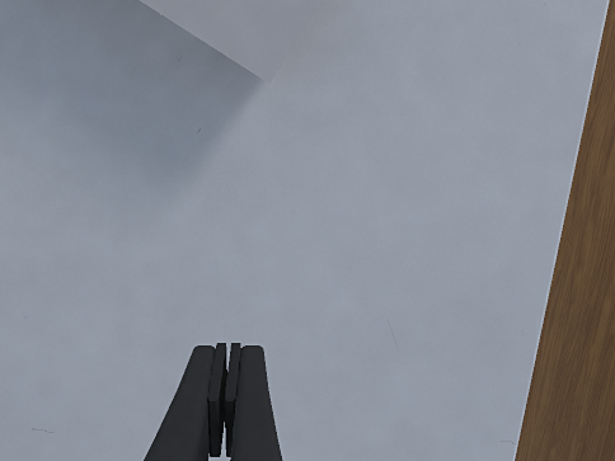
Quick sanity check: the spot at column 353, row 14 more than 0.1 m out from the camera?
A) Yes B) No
A
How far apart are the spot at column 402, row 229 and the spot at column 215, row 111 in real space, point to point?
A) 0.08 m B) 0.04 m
A
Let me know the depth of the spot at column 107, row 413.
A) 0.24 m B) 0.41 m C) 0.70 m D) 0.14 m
A
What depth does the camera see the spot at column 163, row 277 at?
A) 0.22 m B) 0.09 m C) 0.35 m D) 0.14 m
A
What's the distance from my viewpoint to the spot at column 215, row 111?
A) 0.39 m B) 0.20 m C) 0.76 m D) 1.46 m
B
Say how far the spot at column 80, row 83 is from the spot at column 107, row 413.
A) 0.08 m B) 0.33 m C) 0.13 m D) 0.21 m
C
